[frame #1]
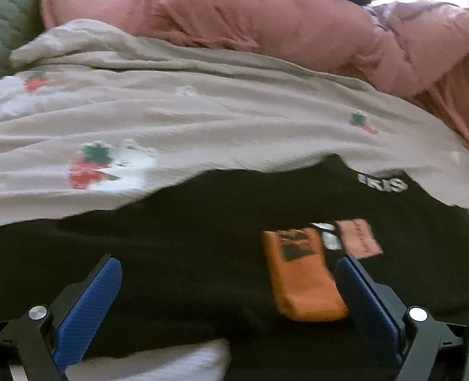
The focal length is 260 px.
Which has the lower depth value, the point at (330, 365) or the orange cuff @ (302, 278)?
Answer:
point at (330, 365)
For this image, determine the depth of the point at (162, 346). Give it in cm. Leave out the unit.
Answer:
14.3
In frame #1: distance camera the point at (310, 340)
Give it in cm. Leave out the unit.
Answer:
16.4
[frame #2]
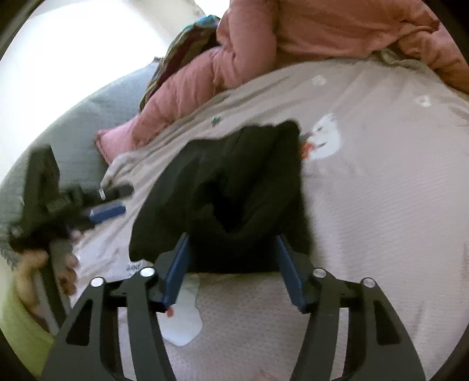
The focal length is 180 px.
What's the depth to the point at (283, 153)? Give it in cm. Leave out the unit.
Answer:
19.4
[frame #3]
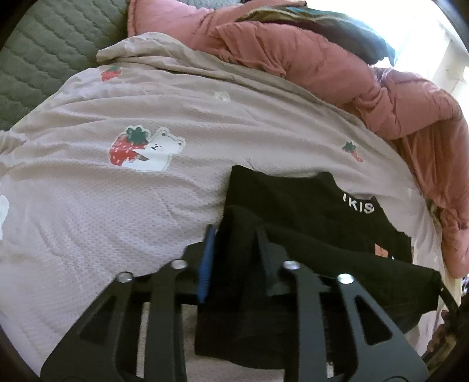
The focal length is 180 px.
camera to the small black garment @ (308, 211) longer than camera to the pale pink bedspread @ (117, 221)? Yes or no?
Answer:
Yes
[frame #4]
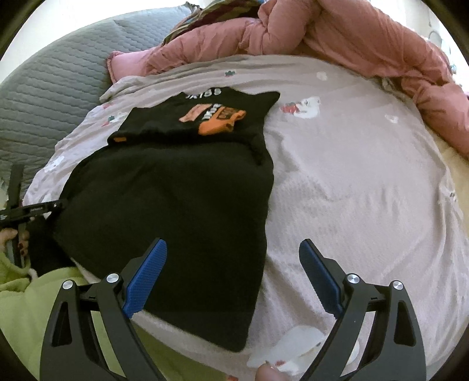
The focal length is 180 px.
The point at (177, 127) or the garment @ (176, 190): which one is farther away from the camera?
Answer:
point at (177, 127)
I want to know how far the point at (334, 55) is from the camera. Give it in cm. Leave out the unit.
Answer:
38.9
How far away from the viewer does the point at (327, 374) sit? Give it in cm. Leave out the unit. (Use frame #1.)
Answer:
14.4
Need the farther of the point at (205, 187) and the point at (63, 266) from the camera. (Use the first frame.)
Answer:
point at (205, 187)
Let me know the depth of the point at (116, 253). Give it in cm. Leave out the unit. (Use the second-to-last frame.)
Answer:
13.0
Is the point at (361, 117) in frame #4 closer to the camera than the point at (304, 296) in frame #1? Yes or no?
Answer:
No
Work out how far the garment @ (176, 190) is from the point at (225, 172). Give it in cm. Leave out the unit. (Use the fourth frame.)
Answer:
5.7
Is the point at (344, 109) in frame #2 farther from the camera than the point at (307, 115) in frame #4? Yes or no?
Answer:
No
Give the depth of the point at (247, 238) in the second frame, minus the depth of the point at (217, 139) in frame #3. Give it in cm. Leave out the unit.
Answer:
-11.4
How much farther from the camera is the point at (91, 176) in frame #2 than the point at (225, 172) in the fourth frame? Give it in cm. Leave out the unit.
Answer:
54.7
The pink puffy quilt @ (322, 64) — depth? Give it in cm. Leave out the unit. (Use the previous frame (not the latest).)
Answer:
33.1
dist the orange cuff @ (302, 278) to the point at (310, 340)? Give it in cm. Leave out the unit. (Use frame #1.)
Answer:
5.3
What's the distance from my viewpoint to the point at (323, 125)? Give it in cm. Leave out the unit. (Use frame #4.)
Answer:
26.6
